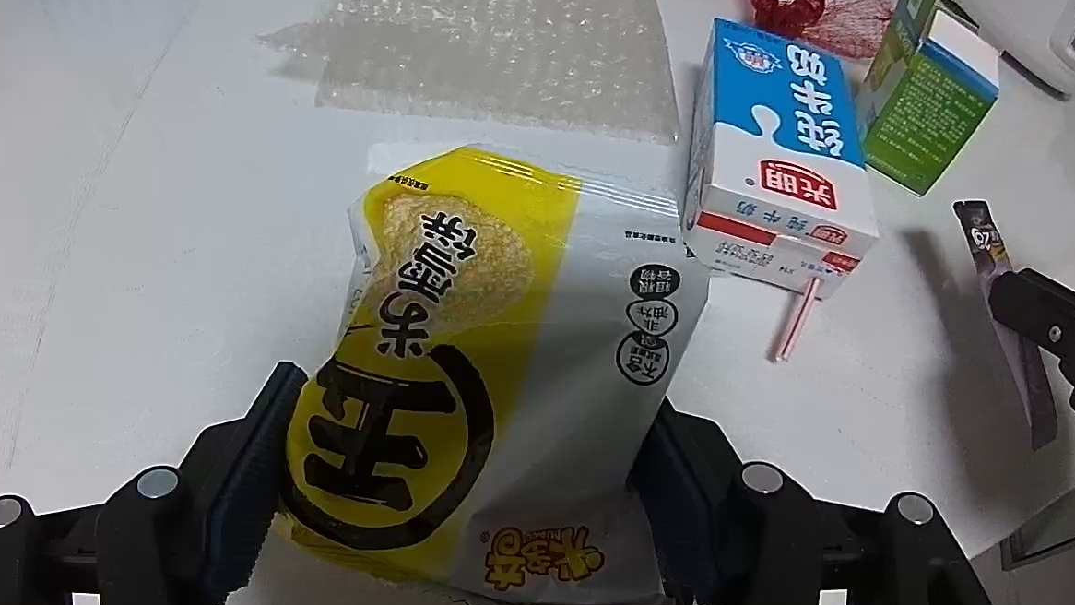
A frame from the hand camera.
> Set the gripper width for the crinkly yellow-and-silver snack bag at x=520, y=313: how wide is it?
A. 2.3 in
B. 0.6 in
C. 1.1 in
A.
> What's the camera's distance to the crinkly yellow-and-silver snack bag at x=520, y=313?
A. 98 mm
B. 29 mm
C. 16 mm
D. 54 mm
A.
